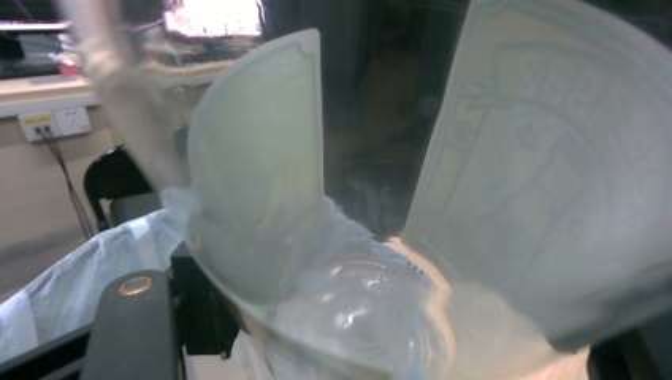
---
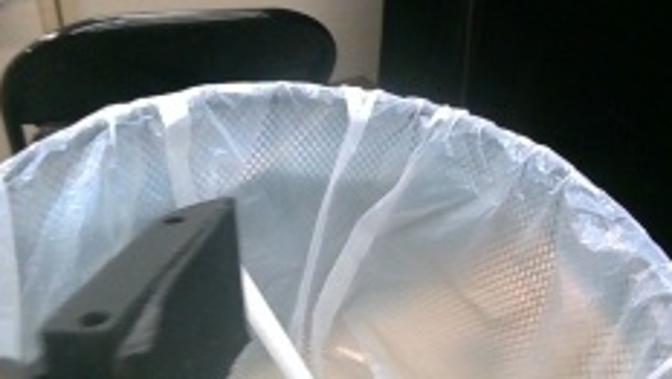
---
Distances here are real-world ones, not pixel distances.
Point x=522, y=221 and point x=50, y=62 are 0.674 m apart.
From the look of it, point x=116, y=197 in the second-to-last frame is 0.803 m from the camera.
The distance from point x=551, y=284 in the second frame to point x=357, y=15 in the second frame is 1.677 m.
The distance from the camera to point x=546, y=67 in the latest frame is 1.442 m.
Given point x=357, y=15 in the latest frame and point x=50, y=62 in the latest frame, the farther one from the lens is point x=357, y=15 in the latest frame.
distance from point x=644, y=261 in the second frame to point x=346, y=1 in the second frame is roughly 1.684 m
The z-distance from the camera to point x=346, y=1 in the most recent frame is 1.792 m.
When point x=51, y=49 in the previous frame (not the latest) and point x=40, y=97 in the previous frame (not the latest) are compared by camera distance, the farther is point x=51, y=49 in the previous frame (not the latest).
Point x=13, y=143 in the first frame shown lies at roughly 1.092 m from the camera.
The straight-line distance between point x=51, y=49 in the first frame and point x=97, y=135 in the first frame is 0.504 m.
